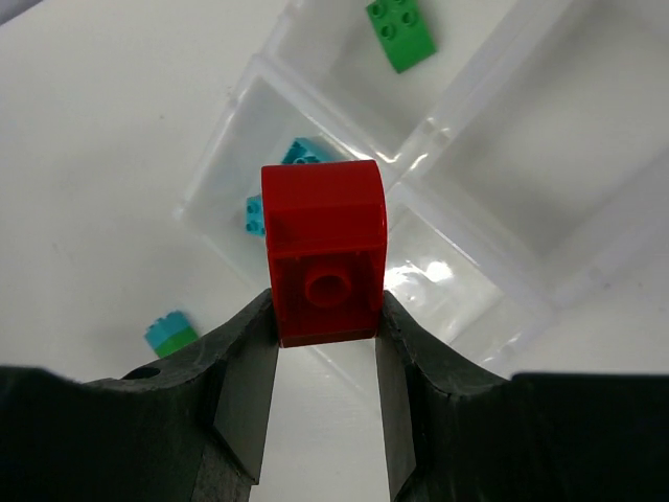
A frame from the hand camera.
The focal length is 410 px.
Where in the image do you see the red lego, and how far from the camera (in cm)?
(325, 251), 10.6 cm
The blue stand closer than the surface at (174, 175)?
Not in frame
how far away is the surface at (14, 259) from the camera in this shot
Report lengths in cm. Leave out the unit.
53.1
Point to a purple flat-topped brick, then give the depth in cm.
Not in this picture
